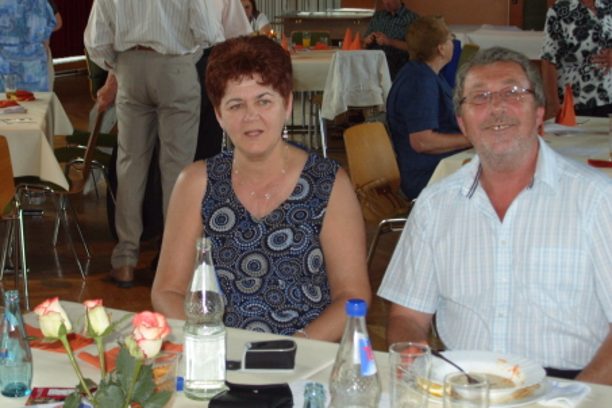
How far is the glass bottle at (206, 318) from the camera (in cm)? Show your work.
Edge pixels: (205, 237), (204, 400)
Actual span ≈ 28.4 cm
Span in the image = √((205 - 204)² + (400 - 237)²) = 163 px
Focal length ≈ 1250 px
Depth = focal length · actual span / span in the image = 1250 · 28.4 / 163 = 217.8 cm
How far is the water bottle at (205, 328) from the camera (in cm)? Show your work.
Edge pixels: (205, 237), (204, 400)
Actual span ≈ 28.4 cm
Span in the image = √((205 - 204)² + (400 - 237)²) = 163 px
Depth = focal length · actual span / span in the image = 1250 · 28.4 / 163 = 217.8 cm
